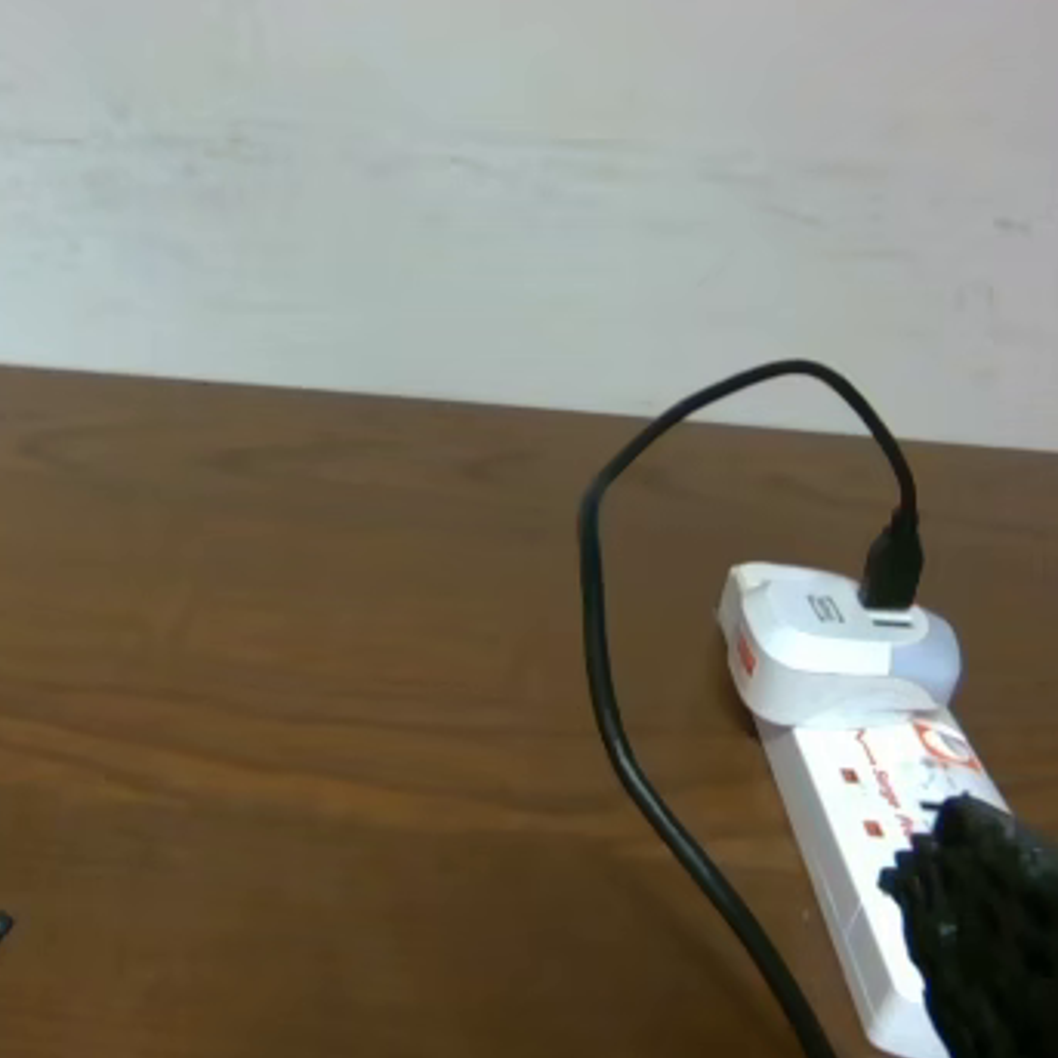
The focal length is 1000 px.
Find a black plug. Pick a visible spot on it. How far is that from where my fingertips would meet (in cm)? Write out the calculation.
Where the fingertips would meet: at (389, 909), depth ≈ 9.5 cm
Black plug: at (889, 578), depth ≈ 33.6 cm
Forward = object depth − fingertip depth = 33.6 − 9.5 = 24.1 cm
Right of the fingertips ≈ 16.8 cm
Down from the fingertips ≈ -2.3 cm
Distance = √(forward² + right² + down²) = √(24.1² + 16.8² + (-2.3)²) = 29.5 cm
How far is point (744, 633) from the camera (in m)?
0.35
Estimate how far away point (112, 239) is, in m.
0.58
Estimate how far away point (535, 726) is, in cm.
36.4
